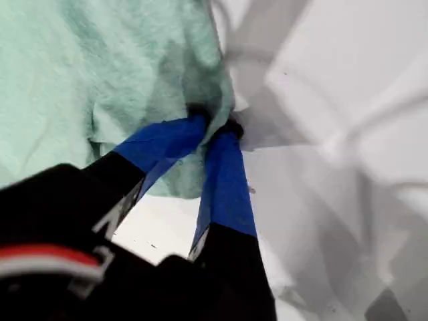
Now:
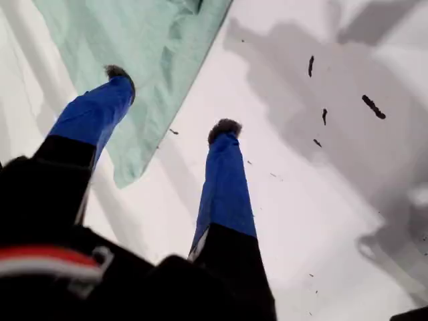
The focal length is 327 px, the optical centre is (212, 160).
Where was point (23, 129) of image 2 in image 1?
out of view
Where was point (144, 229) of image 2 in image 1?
out of view
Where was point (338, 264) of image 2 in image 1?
out of view
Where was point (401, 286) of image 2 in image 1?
out of view
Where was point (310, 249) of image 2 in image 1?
out of view
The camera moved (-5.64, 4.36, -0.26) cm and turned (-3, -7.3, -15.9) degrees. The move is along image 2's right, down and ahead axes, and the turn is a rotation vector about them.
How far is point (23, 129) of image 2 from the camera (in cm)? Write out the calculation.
Match in image 1: out of view, so can't triangulate
Depth by eye ≈ 59.6 cm
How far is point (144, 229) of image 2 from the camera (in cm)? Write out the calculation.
Match in image 1: out of view, so can't triangulate
Depth by eye ≈ 39.3 cm
